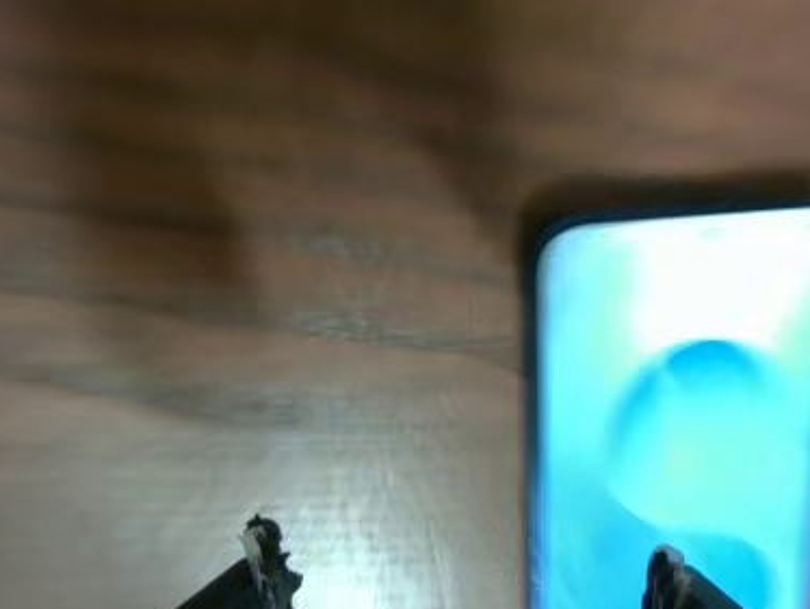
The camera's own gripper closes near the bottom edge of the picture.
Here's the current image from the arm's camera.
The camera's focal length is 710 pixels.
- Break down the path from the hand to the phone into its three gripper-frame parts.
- right by 48 mm, up by 18 mm, forward by 65 mm
